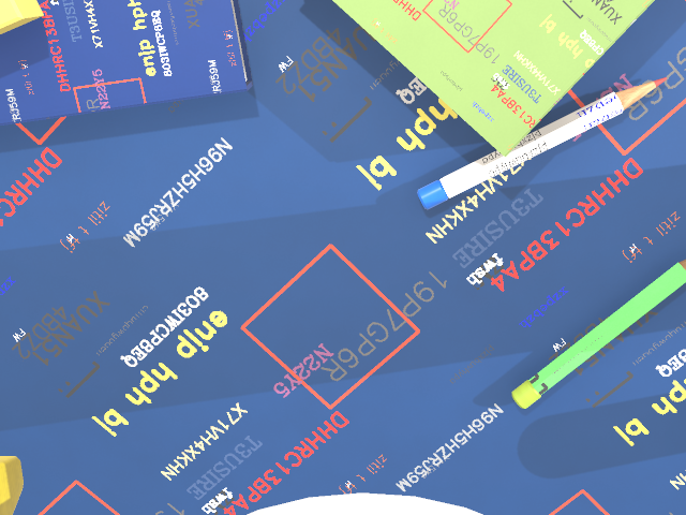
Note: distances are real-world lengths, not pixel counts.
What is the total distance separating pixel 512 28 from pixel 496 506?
243mm

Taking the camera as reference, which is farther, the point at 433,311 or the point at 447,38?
the point at 433,311

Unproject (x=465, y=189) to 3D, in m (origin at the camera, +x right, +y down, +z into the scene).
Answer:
(0.054, -0.030, 0.367)

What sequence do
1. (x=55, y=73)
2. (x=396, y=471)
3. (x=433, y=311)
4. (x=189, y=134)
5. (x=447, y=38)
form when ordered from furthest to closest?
1. (x=396, y=471)
2. (x=433, y=311)
3. (x=189, y=134)
4. (x=55, y=73)
5. (x=447, y=38)

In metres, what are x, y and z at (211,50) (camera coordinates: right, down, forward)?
(-0.053, -0.083, 0.339)

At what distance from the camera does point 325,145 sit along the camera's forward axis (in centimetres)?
36.9

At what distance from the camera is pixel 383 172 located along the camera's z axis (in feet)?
1.222

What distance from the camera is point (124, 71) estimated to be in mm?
342

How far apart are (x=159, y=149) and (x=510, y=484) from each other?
0.784 feet

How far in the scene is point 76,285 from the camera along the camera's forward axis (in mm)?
395

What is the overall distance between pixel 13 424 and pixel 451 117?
0.262 m

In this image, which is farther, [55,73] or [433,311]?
[433,311]

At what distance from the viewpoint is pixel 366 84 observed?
14.17 inches

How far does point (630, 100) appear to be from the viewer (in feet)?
1.150

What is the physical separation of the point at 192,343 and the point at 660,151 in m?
0.233

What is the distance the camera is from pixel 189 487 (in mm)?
429

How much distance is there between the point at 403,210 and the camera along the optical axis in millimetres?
378
